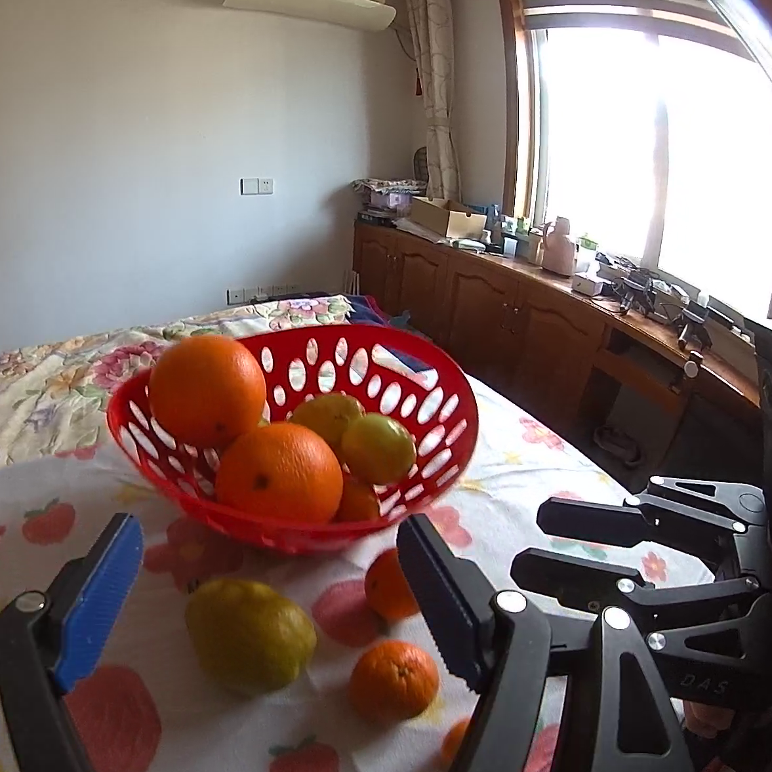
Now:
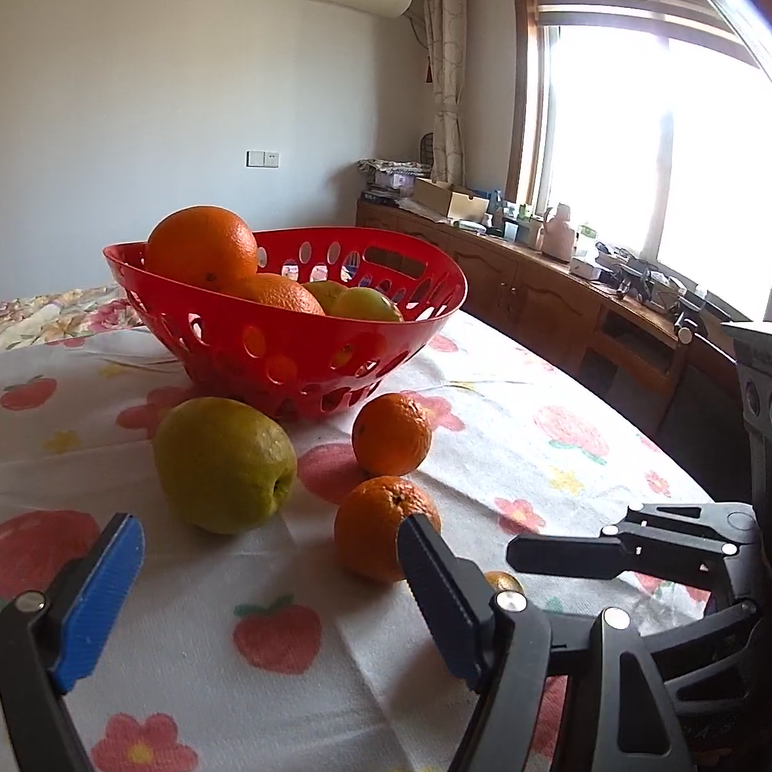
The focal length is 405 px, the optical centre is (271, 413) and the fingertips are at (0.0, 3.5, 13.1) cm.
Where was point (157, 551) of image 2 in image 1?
[198, 700]
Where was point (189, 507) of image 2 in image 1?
[225, 677]
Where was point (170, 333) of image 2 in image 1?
[184, 490]
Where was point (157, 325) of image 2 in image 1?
[169, 483]
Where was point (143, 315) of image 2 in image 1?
[155, 474]
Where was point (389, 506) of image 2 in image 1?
[394, 681]
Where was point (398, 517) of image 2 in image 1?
[402, 690]
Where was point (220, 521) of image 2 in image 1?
[252, 687]
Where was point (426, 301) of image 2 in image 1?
[437, 417]
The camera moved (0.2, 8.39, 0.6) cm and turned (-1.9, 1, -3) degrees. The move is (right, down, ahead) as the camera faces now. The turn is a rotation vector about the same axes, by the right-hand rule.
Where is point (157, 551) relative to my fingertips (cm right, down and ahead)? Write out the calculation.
In image 1: (198, 700)
Lens distortion: too large to triangulate
Depth by eye ~ 17.1 cm
Right of the camera ~ -5.2 cm
Down from the camera ~ 6.2 cm
From the fingertips = (right, down, depth) - fingertips = (-5.2, 6.2, 17.1) - (0.0, 3.5, 13.1) = (-5.2, 2.7, 4.0) cm
Would the fingertips close on that exact spot? no
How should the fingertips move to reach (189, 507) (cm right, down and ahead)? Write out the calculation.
In image 1: (225, 677)
Lens distortion: too large to triangulate
Depth by eye ~ 16.0 cm
Right of the camera ~ -3.4 cm
Down from the camera ~ 3.8 cm
From the fingertips = (right, down, depth) - fingertips = (-3.4, 3.8, 16.0) - (0.0, 3.5, 13.1) = (-3.4, 0.3, 2.9) cm
Would the fingertips close on that exact spot? no
